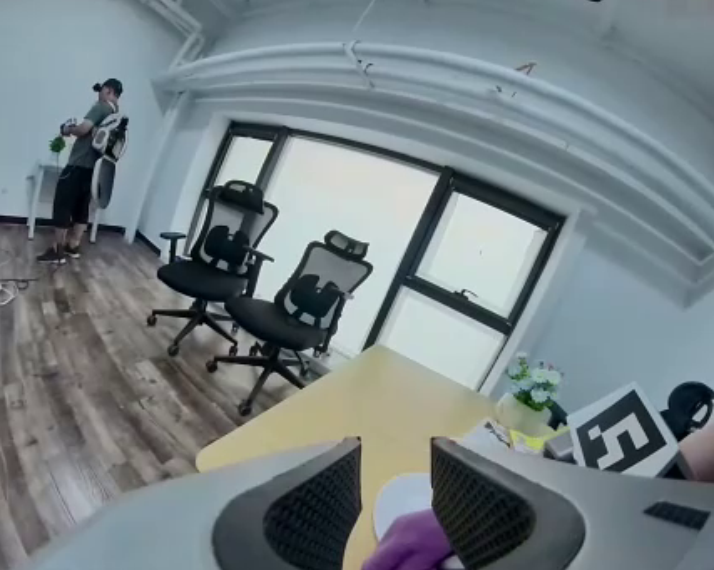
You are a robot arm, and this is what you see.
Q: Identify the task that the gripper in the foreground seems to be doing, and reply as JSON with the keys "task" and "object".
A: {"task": "grasping or placing an object over a white dish on the table", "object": "purple item"}
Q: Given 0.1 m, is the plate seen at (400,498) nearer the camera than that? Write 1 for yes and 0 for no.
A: 0
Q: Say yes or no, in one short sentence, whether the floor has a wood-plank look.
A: Yes, the floor has a wood-plank look.
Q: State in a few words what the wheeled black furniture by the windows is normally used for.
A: Sitting at a desk
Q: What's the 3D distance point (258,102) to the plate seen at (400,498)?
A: ~3.04 m
